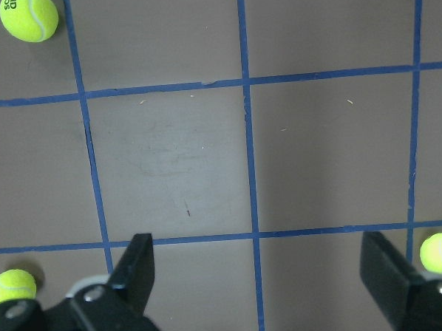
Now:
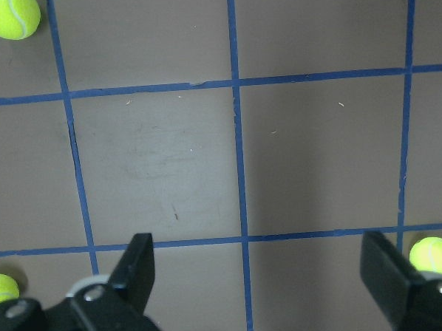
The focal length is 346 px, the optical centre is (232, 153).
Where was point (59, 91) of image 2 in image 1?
[76, 91]
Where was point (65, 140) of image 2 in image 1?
[81, 138]
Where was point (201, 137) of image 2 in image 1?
[212, 135]
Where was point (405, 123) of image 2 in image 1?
[414, 119]
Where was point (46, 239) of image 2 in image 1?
[62, 235]
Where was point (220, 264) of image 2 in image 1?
[231, 260]
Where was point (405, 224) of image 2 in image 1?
[415, 220]
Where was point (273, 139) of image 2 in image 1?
[283, 136]
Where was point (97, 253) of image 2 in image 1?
[111, 249]
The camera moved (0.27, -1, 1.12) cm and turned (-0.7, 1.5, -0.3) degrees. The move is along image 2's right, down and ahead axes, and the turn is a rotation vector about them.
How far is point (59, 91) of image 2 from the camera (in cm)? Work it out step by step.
Match in image 1: (76, 91)
Lens distortion: small
With the camera's turn undone = (76, 91) rotated by (0.7, -1.5, 0.3) degrees = (65, 85)
Shift in x = 65 - 59 = 6 px, too small to triangulate
Estimated depth ≈ 48.4 cm
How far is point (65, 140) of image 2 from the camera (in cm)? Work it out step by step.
Match in image 1: (81, 138)
Lens distortion: small
With the camera's turn undone = (81, 138) rotated by (0.7, -1.5, 0.3) degrees = (70, 133)
Shift in y = 133 - 140 = -7 px, too small to triangulate
Estimated depth ≈ 50.0 cm
